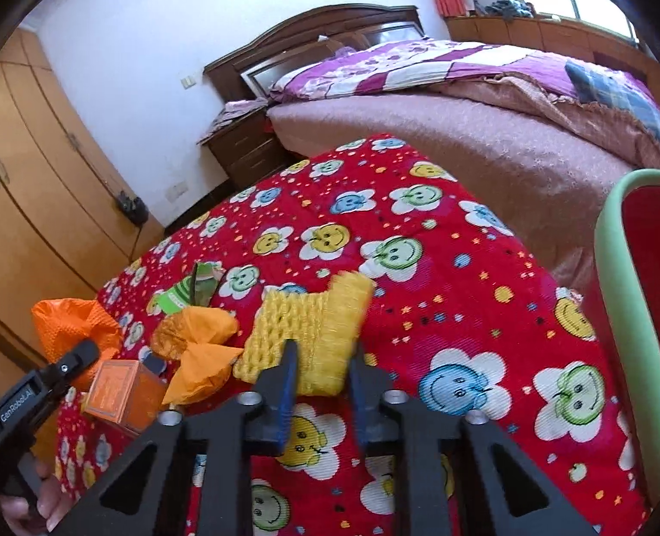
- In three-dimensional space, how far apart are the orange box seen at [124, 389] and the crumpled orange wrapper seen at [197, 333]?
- 61 mm
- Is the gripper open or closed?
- The gripper is open, with a gap between its jaws.
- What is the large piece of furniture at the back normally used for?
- Sleeping or resting
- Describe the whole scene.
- A black gripper reaches over a surface covered with a red cloth printed with smiley-faced flowers. A yellow textured cloth, crumpled orange items, a small orange box and a green striped item lie on it. Behind are a bed with a dark wooden headboard, a nightstand and wooden cupboards.
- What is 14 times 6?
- 84
